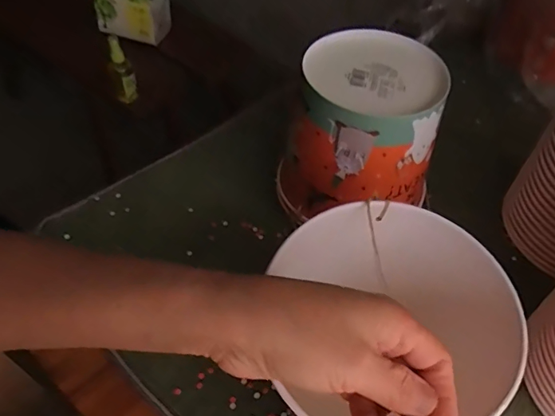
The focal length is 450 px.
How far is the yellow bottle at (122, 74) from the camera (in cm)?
86.9
